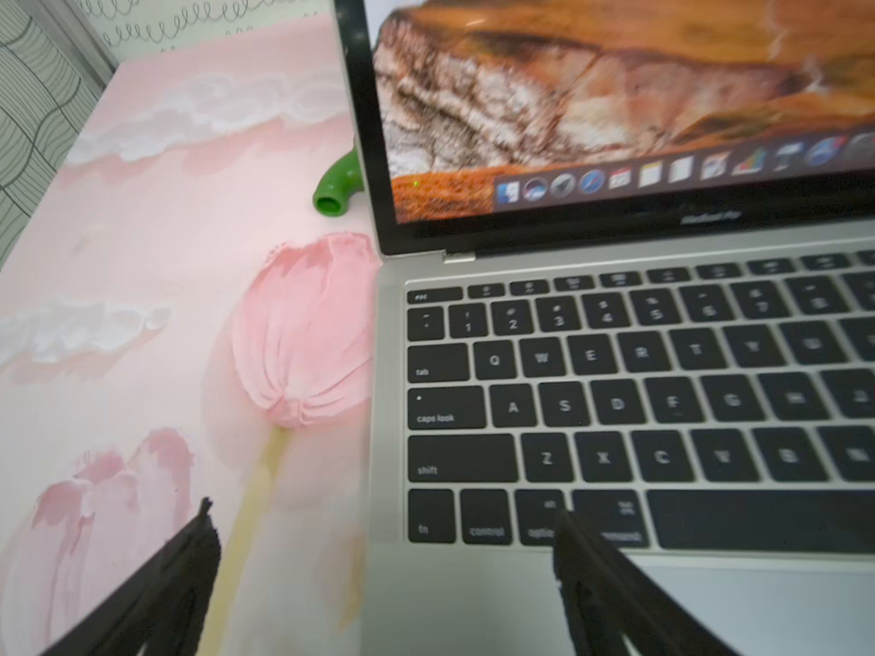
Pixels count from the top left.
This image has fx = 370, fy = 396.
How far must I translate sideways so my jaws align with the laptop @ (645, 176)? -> 110 mm to the right, approximately.
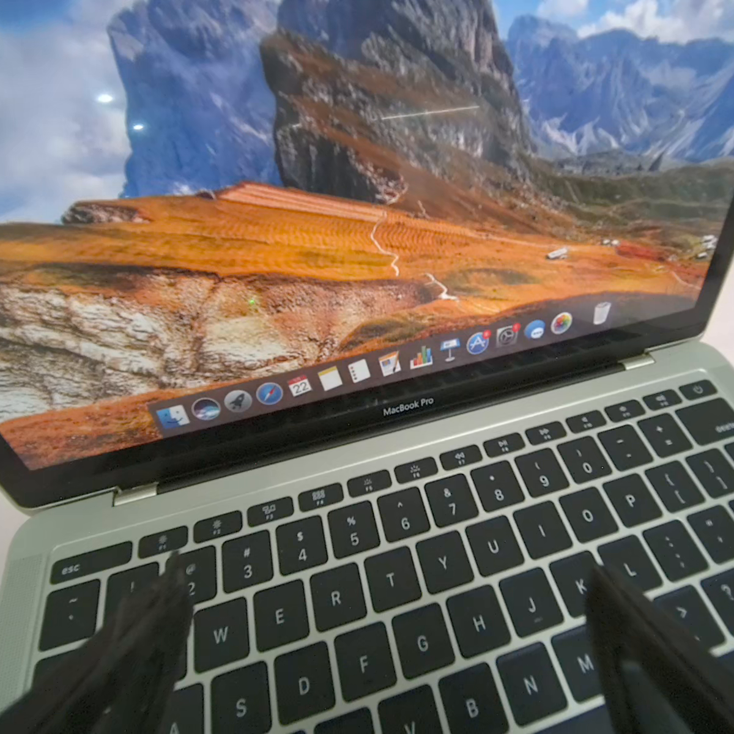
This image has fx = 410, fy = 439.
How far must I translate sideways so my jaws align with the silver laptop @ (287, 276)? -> 32 mm to the left, approximately.
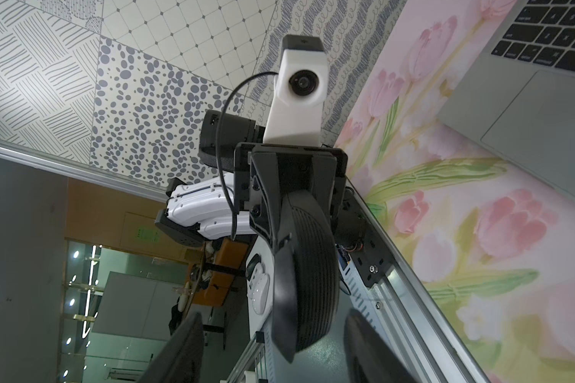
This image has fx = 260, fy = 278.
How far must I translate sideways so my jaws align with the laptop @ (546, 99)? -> 285 mm to the right, approximately.
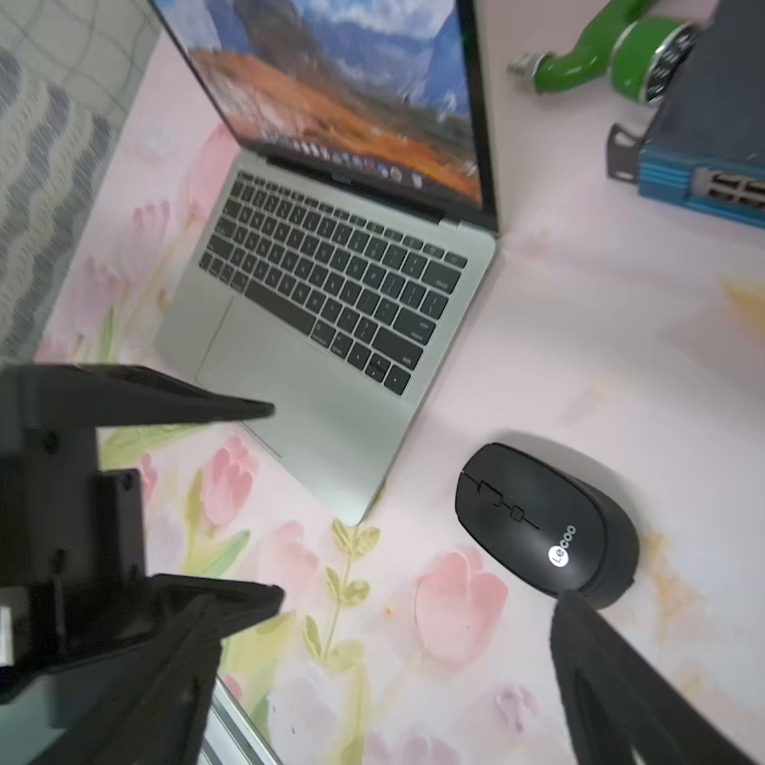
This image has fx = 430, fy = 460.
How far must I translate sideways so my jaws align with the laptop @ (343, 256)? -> 35 mm to the left, approximately.
